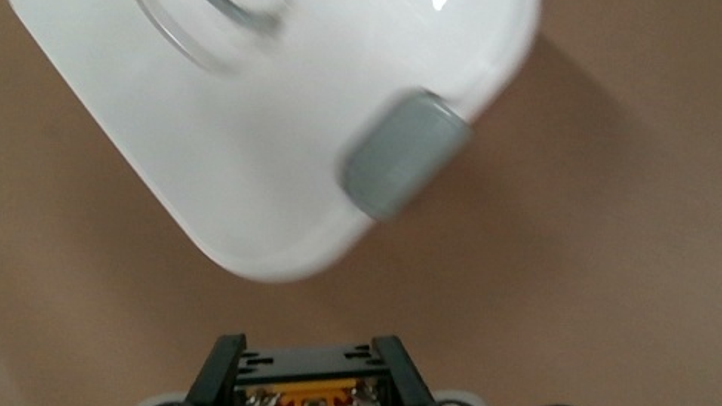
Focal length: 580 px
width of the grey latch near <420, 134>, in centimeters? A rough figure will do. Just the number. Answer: 4
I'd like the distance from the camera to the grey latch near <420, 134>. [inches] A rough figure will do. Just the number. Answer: 11
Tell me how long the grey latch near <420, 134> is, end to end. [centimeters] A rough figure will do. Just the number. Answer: 6
